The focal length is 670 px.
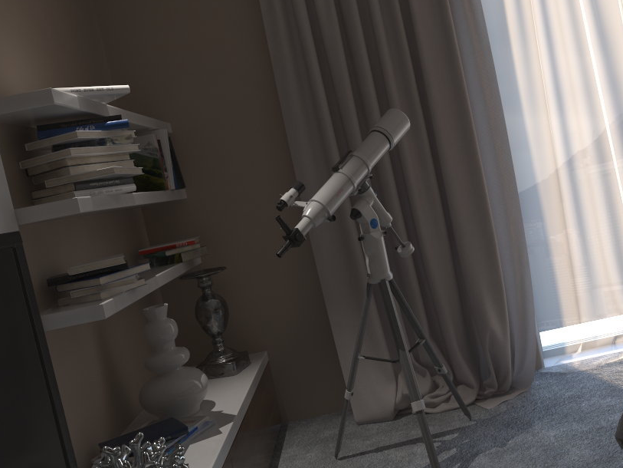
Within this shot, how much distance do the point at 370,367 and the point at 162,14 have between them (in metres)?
1.97

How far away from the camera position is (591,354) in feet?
10.9

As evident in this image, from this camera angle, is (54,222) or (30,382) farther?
(54,222)

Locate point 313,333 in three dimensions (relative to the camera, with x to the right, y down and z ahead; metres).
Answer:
(0.01, 0.50, 3.44)

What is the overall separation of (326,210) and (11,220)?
1.02 metres

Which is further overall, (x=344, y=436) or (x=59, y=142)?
(x=344, y=436)

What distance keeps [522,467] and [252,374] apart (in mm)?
1247

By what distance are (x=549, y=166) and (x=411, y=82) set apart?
2.61ft

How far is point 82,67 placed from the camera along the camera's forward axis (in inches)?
119

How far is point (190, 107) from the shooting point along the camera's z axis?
3376 millimetres

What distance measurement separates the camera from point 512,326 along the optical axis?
3.27m

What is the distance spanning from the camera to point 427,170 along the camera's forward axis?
3.17 m

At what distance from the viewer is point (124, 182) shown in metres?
2.43

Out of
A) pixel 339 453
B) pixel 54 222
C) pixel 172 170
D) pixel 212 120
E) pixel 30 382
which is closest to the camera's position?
pixel 30 382

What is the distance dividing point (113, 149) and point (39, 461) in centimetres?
105

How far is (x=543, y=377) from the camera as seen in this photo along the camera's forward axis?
326cm

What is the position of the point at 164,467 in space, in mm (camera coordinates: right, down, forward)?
(-415, 664, 1982)

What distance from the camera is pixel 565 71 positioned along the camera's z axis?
3178 millimetres

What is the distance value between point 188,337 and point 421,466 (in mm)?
1405

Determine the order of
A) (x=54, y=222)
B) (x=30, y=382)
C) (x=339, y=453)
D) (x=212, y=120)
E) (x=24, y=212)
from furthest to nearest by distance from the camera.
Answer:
(x=212, y=120), (x=339, y=453), (x=54, y=222), (x=24, y=212), (x=30, y=382)

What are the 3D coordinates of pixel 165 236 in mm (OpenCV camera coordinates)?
(-714, 13, 3439)

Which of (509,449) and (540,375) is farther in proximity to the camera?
(540,375)

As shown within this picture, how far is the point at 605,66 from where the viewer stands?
3.22 meters
